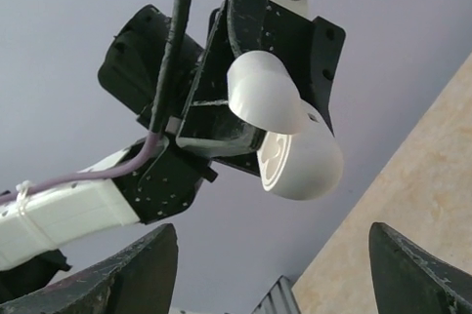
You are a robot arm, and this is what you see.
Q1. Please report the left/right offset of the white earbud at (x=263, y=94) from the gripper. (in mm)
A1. Left 3 millimeters.

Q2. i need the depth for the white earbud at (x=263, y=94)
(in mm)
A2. 129 millimeters.

